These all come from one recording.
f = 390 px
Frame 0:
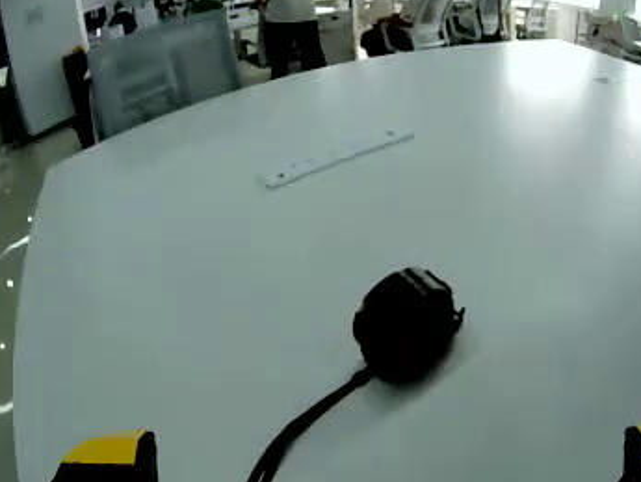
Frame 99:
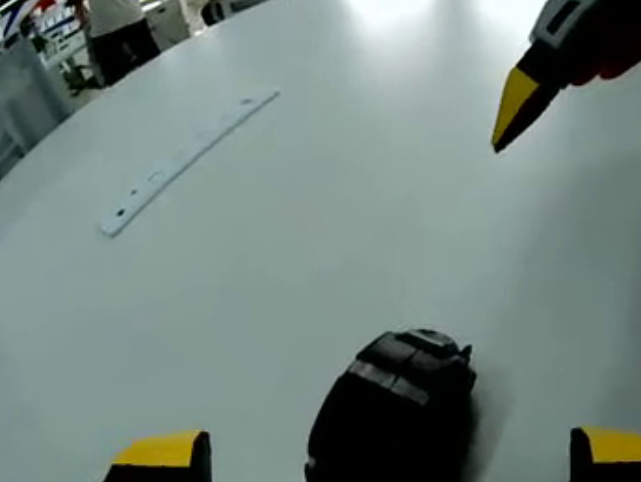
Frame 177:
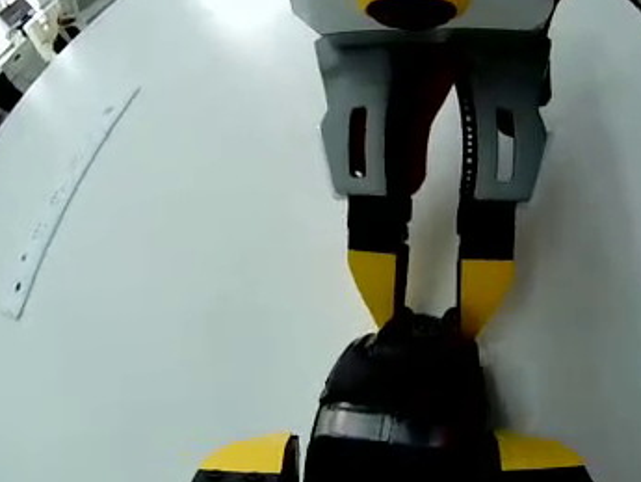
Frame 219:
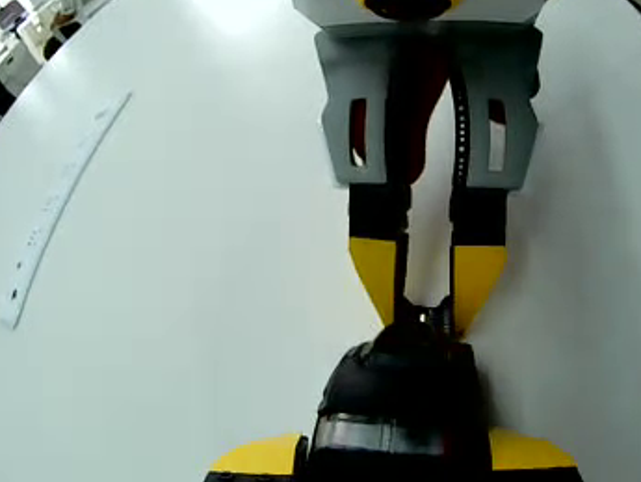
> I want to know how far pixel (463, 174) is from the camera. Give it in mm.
139 mm.
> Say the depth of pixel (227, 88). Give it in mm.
340 mm.
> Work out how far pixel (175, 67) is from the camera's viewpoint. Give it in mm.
411 mm.
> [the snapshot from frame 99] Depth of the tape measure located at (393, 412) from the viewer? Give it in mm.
131 mm.
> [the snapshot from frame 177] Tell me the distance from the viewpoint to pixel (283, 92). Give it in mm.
311 mm.
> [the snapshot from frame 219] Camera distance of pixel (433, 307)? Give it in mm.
173 mm.
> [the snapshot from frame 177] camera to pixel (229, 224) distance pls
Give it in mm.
249 mm.
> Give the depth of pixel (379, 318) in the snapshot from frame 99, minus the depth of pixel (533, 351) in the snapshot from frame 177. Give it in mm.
91 mm.
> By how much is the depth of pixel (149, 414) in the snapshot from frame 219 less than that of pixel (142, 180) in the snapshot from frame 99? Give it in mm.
244 mm.
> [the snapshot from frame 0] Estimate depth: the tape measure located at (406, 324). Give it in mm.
296 mm.
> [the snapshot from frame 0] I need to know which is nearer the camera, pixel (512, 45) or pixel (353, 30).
Pixel (512, 45).
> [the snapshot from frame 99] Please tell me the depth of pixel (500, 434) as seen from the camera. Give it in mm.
173 mm.
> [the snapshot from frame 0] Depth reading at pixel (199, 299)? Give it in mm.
432 mm.
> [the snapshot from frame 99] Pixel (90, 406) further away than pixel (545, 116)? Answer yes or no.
No.
